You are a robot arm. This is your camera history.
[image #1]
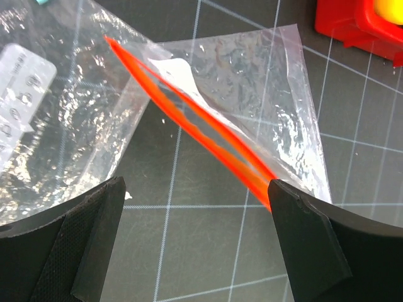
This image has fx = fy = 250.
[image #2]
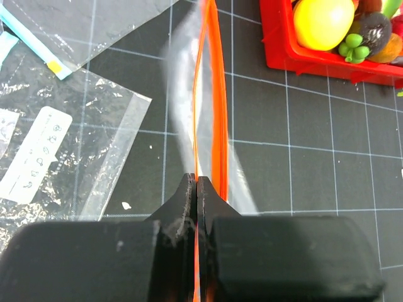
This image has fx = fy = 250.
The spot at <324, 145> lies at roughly 44.8 centimeters from the camera.
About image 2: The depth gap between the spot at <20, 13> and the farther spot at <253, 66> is 12.5 centimeters.
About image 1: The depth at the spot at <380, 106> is 43.4 centimeters.
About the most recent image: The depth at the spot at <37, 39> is 28.4 centimeters.
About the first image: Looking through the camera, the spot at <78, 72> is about 20.2 centimeters away.
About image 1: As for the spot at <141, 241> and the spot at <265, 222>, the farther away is the spot at <265, 222>.
